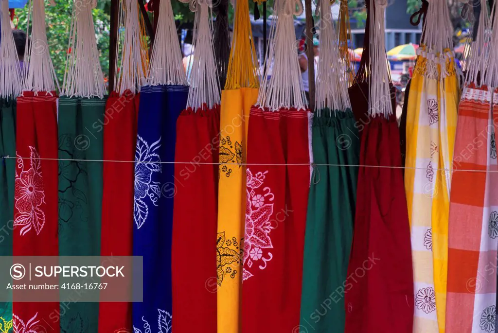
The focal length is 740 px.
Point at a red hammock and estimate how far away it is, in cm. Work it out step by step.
Position in the image: (195, 221)
Endpoints: (193, 331), (199, 110)
Apparent size = sqrt((199 - 193)**2 + (331 - 110)**2) = 221 px
Actual size ~ 115.0 cm
Depth = focal length * actual size / apparent size = 740 * 115.0 / 221 = 385.1 cm
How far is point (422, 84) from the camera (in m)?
3.61
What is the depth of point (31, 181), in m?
4.01
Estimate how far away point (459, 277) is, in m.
3.53
